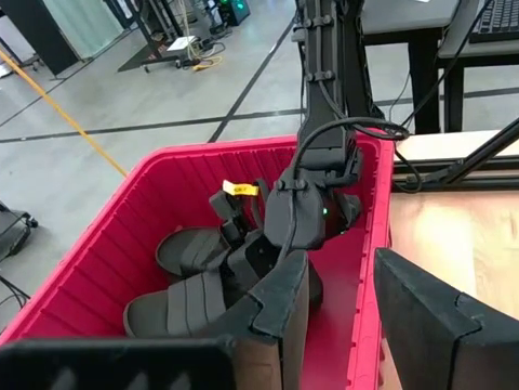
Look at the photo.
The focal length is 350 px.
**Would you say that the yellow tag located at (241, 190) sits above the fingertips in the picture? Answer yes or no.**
Yes

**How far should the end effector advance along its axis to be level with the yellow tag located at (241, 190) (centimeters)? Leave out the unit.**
33.0

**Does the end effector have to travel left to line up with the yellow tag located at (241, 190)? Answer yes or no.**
Yes

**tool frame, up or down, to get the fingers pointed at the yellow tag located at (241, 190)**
down

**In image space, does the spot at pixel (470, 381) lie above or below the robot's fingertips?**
Below

